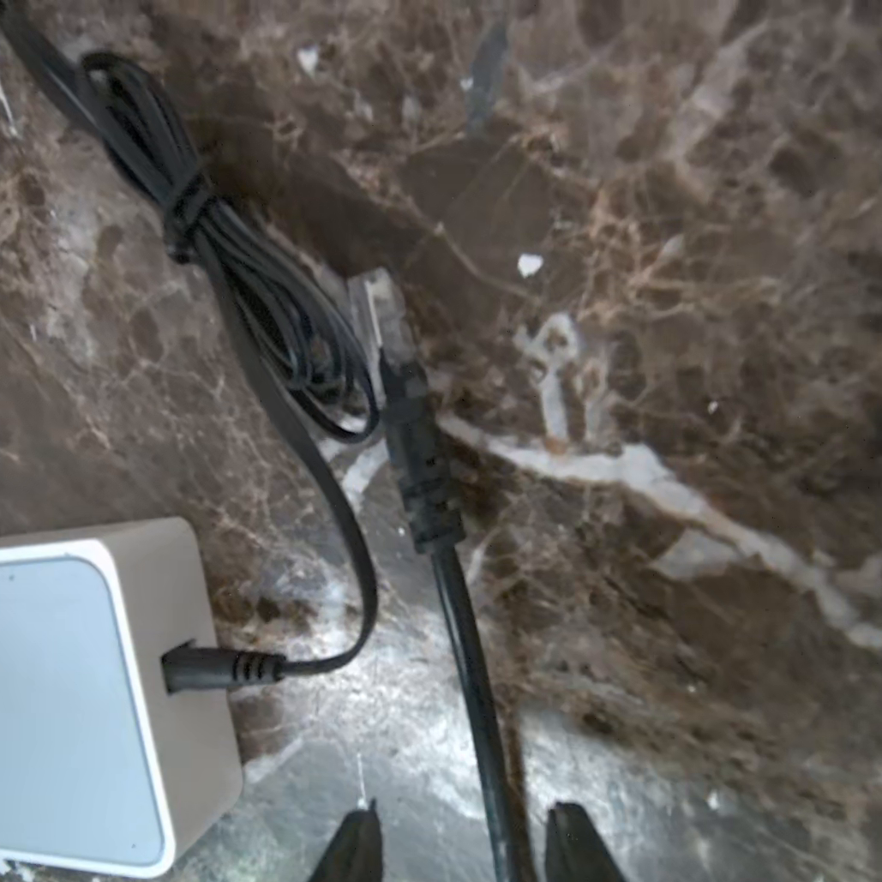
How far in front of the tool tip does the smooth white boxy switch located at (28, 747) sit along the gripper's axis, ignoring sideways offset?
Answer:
The smooth white boxy switch located at (28, 747): 3.0 centimeters.
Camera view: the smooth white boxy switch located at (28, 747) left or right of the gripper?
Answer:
left
